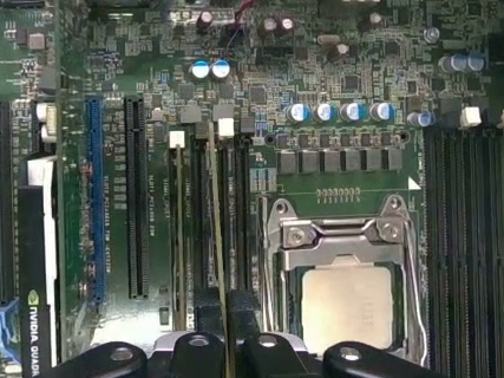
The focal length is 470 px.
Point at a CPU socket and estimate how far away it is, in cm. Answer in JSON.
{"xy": [348, 282], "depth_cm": 21.6}
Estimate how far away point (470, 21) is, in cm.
23.1
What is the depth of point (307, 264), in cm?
21.5
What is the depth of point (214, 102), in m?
0.220
